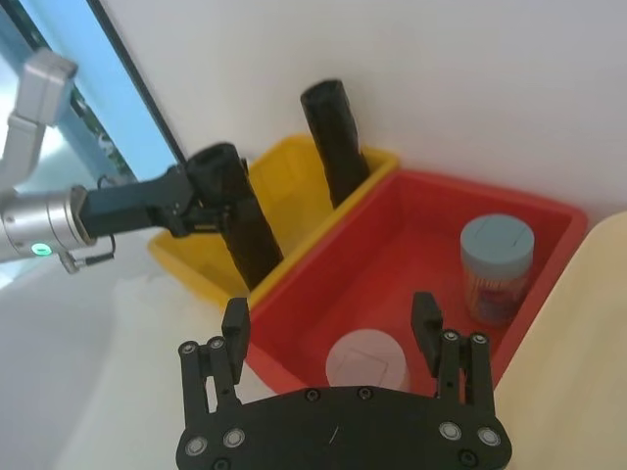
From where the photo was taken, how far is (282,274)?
1.084 feet

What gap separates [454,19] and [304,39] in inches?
6.55

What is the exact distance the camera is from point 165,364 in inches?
15.19

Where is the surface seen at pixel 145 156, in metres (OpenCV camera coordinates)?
(-0.551, -0.256, 1.242)

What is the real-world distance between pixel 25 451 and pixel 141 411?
122 mm

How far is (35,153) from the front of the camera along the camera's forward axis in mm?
303

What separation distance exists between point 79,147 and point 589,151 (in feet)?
6.813

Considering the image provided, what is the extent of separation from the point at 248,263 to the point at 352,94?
0.682 feet

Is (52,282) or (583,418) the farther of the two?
(52,282)

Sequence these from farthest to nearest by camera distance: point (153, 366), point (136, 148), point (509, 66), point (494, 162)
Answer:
point (136, 148) > point (153, 366) > point (494, 162) > point (509, 66)

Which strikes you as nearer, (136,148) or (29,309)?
(29,309)

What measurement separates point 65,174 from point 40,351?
1.690m

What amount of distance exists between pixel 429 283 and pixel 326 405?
27.4 centimetres

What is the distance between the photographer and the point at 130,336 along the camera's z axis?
1.393ft

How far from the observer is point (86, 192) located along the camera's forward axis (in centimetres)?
34.4

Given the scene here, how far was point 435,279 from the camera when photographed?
36.6 centimetres

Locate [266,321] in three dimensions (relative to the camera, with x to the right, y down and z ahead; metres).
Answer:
(-0.040, 0.071, 0.315)

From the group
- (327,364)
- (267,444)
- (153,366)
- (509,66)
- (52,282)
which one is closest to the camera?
(267,444)

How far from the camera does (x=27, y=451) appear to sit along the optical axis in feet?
1.195

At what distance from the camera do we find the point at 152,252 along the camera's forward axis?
1.306 feet

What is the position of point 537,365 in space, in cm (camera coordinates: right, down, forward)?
(15.8, 9.3, 27.2)

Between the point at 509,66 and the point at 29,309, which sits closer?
the point at 509,66

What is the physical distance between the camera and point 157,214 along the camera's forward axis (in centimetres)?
33.0
